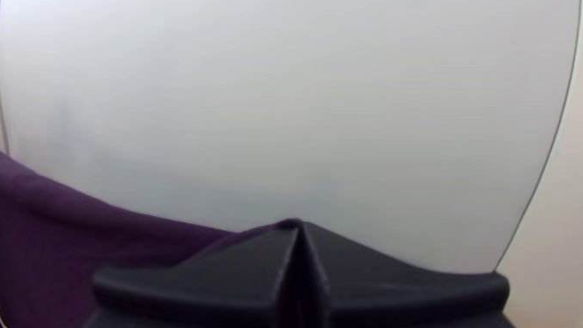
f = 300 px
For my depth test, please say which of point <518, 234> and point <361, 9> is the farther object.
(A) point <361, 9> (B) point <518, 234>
B
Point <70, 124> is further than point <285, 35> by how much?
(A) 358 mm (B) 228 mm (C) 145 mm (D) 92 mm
C
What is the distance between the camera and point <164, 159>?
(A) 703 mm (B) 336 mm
A
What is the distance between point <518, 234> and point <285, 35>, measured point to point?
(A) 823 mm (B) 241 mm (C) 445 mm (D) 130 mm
A
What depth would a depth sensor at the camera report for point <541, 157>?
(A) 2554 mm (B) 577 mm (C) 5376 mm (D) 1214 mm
B
